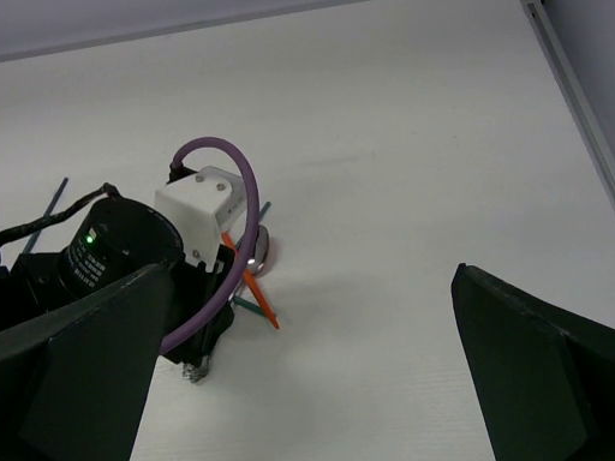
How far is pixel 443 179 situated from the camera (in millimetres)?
509

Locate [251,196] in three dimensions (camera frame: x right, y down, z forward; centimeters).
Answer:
(-4.1, -2.5, 34.5)

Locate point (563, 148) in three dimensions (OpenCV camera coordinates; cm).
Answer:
(27.8, -8.9, 50.5)

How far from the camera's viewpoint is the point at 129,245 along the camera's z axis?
0.849 ft

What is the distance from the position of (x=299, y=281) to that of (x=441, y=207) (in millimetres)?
167

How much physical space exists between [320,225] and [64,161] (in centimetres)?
34.4

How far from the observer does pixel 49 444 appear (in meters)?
0.086

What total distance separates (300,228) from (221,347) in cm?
14.5

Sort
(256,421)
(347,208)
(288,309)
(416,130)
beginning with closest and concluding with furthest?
(256,421) → (288,309) → (347,208) → (416,130)

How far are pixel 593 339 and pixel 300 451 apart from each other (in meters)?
0.375

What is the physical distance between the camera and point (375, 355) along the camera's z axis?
1.441ft

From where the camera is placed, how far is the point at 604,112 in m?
0.531

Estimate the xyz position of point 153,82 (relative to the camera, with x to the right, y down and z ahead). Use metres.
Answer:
(-0.211, -0.203, 0.636)

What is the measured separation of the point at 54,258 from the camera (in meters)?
0.264

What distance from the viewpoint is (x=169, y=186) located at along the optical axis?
0.343m

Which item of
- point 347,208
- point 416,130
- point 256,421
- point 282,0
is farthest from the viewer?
point 282,0

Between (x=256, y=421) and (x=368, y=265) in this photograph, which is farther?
(x=368, y=265)

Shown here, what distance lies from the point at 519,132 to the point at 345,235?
9.07 inches

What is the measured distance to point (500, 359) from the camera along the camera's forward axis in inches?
4.36

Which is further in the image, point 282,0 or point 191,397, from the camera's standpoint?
point 282,0

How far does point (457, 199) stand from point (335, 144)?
0.495 ft

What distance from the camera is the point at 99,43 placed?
695 millimetres
